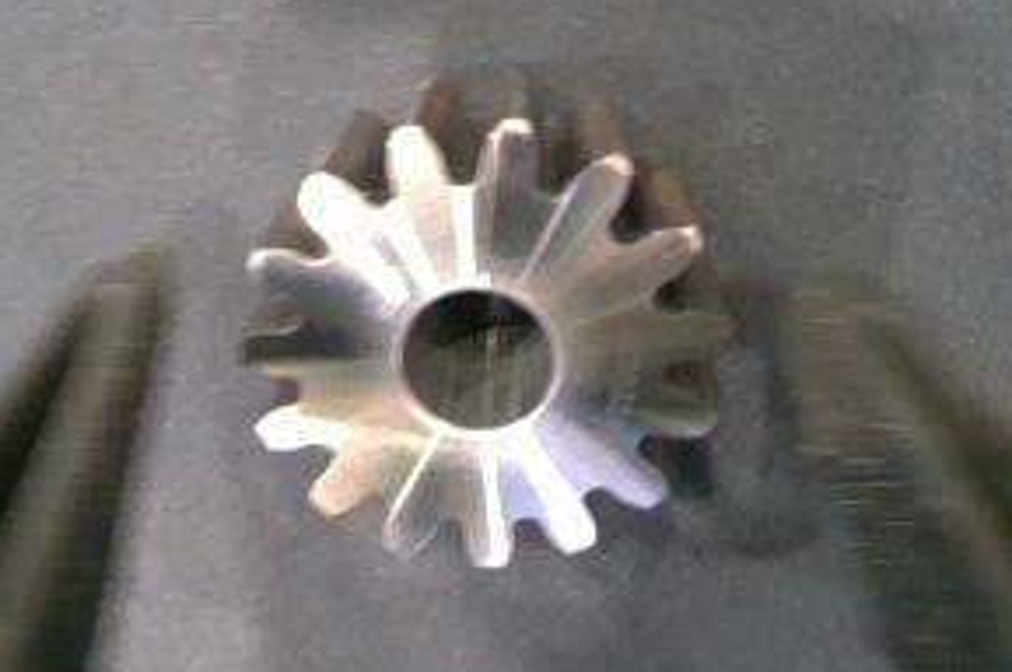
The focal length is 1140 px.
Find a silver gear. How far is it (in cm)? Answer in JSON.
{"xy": [477, 348], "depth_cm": 11.4}
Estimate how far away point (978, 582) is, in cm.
8.5
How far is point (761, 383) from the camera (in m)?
0.153
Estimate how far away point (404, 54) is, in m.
0.142
